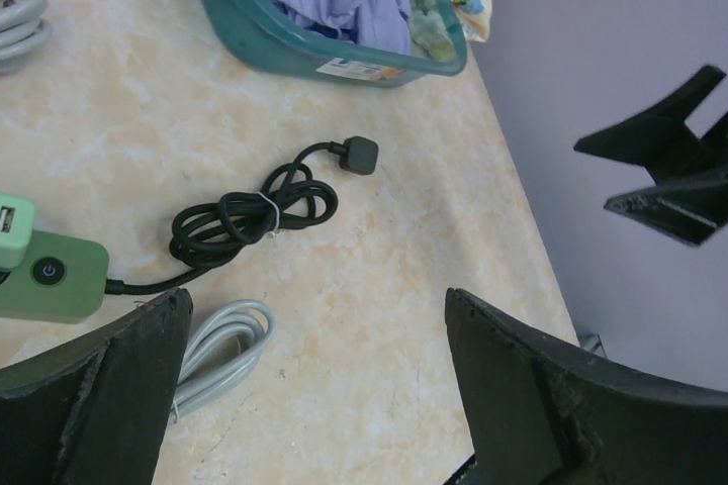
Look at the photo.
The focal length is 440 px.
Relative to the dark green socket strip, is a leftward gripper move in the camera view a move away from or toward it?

Toward.

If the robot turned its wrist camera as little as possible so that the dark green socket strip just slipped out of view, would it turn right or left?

Right.

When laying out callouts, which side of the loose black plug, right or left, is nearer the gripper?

Left.

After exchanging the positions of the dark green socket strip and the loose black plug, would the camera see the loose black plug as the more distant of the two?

No.

